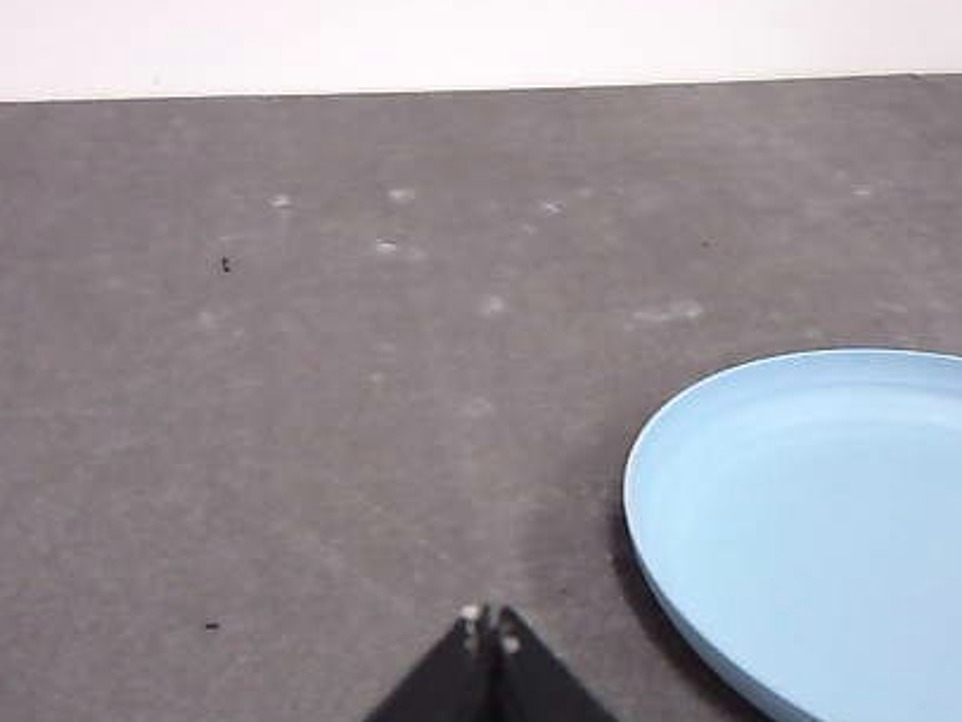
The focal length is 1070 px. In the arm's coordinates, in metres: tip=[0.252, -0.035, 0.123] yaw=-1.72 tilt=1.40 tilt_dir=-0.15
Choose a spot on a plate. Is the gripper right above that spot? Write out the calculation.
Plate: at (948, 562)
Spot straight below the gripper: below the picture
Offset right in the picture: about 0.138 m
Offset up in the picture: about 0.155 m
Picture right, in the arm's axes = (cos(yaw), sin(yaw)) = (cos(-1.72), sin(-1.72)) = (-0.149, -0.989)
Picture up, in the arm's axes = (-sin(yaw), cos(yaw)) = (0.989, -0.149)
Move = offset right * picture right + offset up * picture up = 0.138 * (-0.149, -0.989) + 0.155 * (0.989, -0.149) = (0.133, -0.160) m
Goal = tip + move = (0.252, -0.035) + (0.133, -0.160) = (0.385, -0.195) m
Length of the move = sqrt(0.133^2 + (-0.160)^2) = 0.208 m
Lined up (within 0.02 m)? 0.208 >= 0.02, so no
